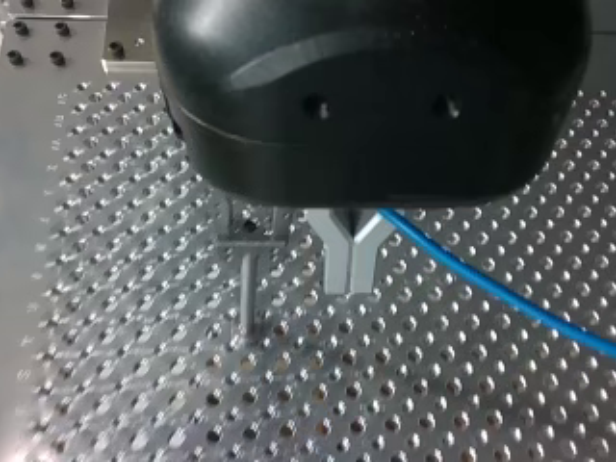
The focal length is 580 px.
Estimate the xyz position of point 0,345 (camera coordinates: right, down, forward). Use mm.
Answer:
(-172, 64, 328)

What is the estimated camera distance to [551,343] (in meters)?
0.364

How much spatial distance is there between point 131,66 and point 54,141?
0.270ft

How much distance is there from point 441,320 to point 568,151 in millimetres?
177

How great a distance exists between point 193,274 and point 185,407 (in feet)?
0.265

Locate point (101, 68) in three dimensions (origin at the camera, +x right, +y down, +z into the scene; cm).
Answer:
(-15.2, -11.9, 43.4)

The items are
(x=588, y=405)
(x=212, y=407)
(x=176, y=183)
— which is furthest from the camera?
(x=176, y=183)

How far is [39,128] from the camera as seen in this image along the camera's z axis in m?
0.402

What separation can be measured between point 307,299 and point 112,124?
0.184 meters

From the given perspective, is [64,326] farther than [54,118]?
No

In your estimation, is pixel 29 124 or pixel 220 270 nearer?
pixel 220 270

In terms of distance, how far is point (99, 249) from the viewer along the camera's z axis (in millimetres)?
362

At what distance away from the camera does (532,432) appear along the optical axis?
0.336m

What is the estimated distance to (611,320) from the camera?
374mm

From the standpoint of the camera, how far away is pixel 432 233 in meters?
0.394

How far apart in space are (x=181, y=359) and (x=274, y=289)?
0.069 meters

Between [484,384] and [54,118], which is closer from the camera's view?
[484,384]

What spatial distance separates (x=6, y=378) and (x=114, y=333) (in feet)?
0.197

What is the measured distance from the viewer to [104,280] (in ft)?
1.160

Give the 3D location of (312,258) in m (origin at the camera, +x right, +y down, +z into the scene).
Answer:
(0.003, 0.018, 0.375)

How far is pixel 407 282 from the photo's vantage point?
1.225 ft

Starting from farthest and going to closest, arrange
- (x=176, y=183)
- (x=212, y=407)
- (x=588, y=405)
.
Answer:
(x=176, y=183) → (x=588, y=405) → (x=212, y=407)

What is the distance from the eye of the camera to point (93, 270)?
35.5 cm
